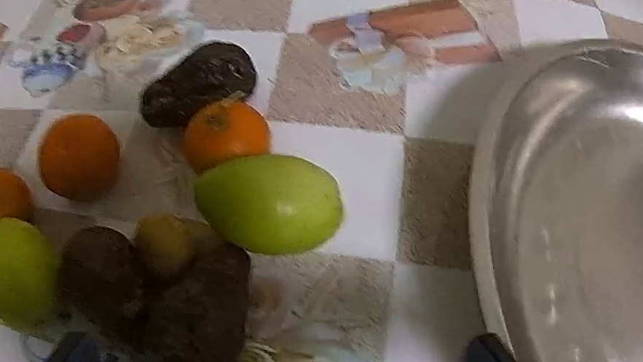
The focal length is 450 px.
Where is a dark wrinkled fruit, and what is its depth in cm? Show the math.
Pixel: (216, 72)
Endpoints: (140, 110), (250, 60)
Apparent span = sqrt((250 - 140)**2 + (110 - 60)**2) = 121 px
Actual span ~ 5.6 cm
Distance = focal length * actual span / apparent span = 450 * 5.6 / 121 = 20.8 cm
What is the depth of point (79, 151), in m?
0.179
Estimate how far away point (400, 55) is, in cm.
21.9
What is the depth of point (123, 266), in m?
0.156
